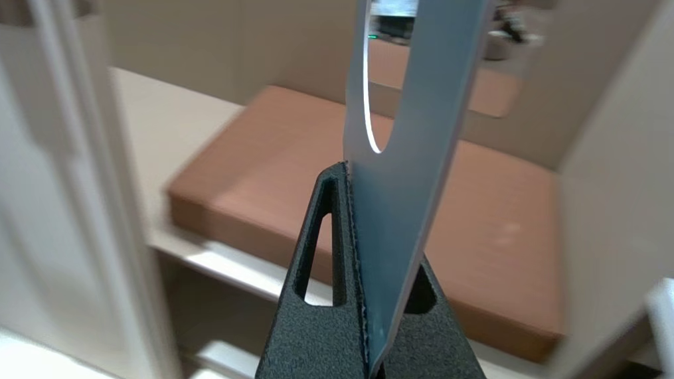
The camera's distance to the point at (217,49) is greater than its distance to the point at (547,91) by 17.3 cm.
The camera is separated from the point at (182,233) by 75.8 cm.
The distance from the camera to the point at (626,213) is 58.4 cm.
From where the picture was taken, the point at (292,205) is about 72.4 cm away.
